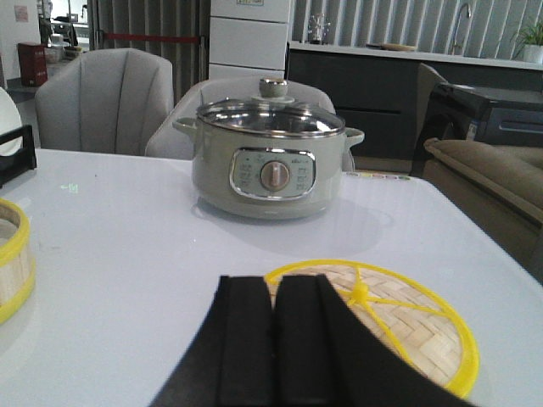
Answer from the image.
Q1. Tell me the distance between the camera and pixel column 124, row 272. Use inches.
A1. 18.8 inches

Q2. What is the distance between the camera and pixel column 111, row 337 (inches)?
A2. 14.9 inches

Q3. Of pixel column 471, row 133 and pixel column 347, row 257, which one is farther from the camera?
A3. pixel column 471, row 133

Q4. In the actual world, pixel column 185, row 302 is how far from pixel column 471, row 133 (inches)?
A4. 66.5 inches

Q5. what's the gap in depth from pixel column 349, row 327 to pixel column 341, row 247
Use inches.
A5. 19.3 inches

Q6. Quick check: how far is pixel column 341, row 247 from pixel column 124, row 272 (inches)?
A6. 11.2 inches

Q7. Compute the norm of the vector from pixel column 349, row 327 to pixel column 347, row 257. Use inches.
A7. 18.8 inches

